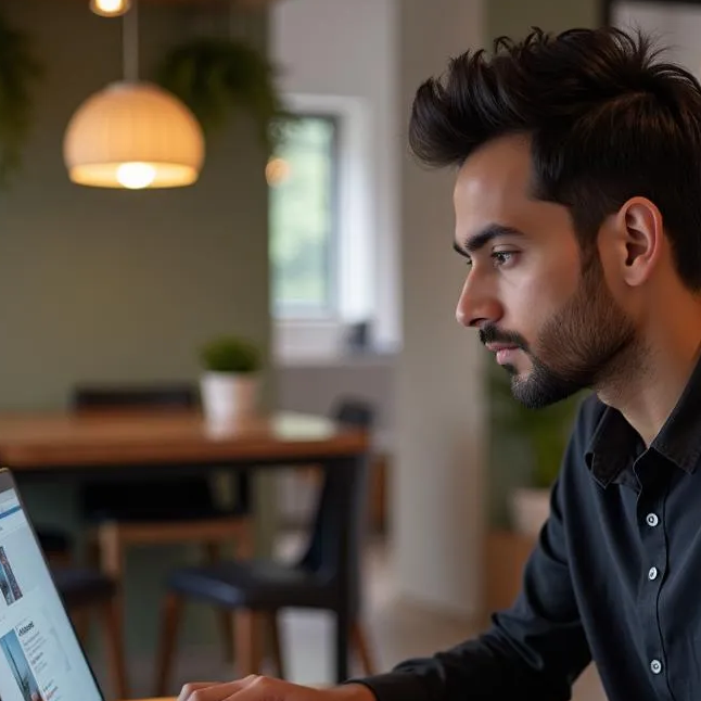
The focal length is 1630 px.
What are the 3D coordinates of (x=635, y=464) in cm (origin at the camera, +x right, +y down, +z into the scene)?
(25, 10, 144)

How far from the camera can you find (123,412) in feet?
15.9

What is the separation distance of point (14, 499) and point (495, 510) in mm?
4286

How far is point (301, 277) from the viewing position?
941cm

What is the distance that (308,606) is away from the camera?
12.8ft

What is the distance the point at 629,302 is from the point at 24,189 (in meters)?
3.83

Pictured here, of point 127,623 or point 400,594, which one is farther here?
point 400,594

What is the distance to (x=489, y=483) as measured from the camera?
5.59m

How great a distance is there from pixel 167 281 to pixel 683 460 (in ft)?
12.7

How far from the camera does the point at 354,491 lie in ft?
13.2

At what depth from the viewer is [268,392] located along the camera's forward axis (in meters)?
5.38

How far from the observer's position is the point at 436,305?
5858 millimetres

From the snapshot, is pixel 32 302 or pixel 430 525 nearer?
pixel 32 302

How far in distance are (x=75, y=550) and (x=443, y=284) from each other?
5.43ft

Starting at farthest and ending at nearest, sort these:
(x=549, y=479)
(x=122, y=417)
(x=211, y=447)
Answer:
(x=549, y=479), (x=122, y=417), (x=211, y=447)

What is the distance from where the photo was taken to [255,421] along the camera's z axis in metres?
4.52

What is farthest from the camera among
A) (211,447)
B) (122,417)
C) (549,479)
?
(549,479)

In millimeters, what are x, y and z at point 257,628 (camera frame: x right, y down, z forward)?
(-224, 671, 3900)

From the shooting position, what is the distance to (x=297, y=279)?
9.41 meters

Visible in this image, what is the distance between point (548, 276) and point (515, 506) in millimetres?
4222

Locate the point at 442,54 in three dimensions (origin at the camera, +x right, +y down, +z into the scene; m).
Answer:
(0.32, -1.04, 5.78)

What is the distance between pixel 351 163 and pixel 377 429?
188cm

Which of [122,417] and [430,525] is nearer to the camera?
[122,417]
